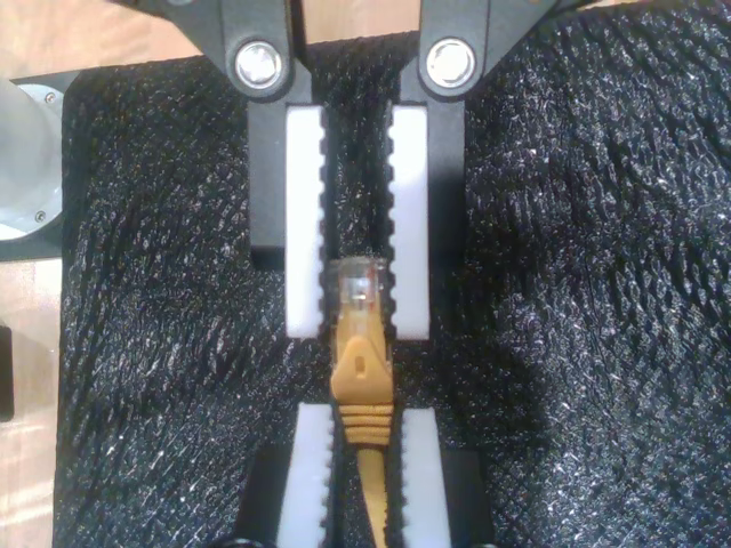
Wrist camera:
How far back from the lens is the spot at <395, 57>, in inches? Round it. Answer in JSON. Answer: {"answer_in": 16}
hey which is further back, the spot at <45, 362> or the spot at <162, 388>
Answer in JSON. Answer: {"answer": "spot at <45, 362>"}
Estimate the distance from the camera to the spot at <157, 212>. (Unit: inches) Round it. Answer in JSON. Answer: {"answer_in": 16}
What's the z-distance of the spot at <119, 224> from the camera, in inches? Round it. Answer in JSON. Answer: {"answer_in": 16}
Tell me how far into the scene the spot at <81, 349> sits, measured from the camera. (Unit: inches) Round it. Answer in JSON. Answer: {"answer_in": 16}
